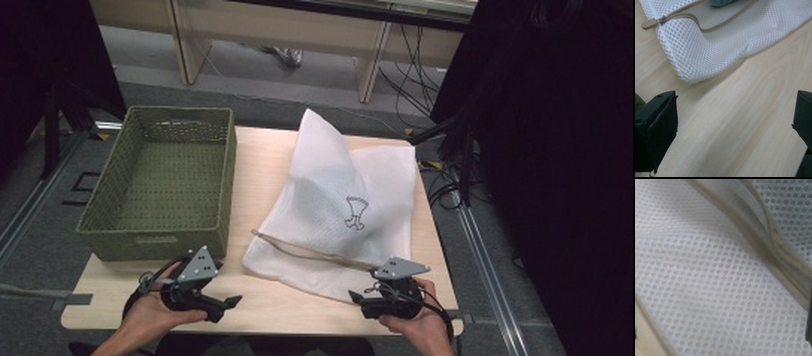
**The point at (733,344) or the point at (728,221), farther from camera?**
the point at (728,221)

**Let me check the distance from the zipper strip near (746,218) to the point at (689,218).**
1.5 in

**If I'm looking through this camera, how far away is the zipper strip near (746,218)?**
7.7 in

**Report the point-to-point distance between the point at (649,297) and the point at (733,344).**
2.2 in

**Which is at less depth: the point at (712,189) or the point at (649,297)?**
the point at (649,297)

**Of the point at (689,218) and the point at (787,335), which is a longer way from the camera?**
the point at (689,218)

